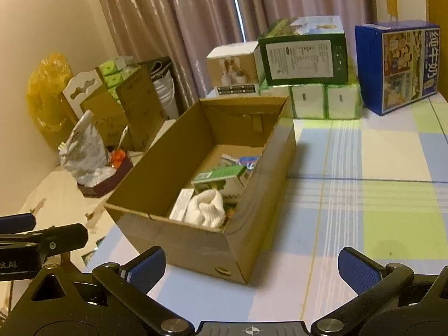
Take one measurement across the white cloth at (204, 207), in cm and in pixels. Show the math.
True span ≈ 5.9 cm
Edges: (188, 205), (224, 210)
Span in pixels = sqrt((224 - 188)^2 + (210 - 205)^2) = 36 px
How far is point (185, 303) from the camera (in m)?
0.36
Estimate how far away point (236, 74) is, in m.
0.66
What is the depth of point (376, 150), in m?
0.53
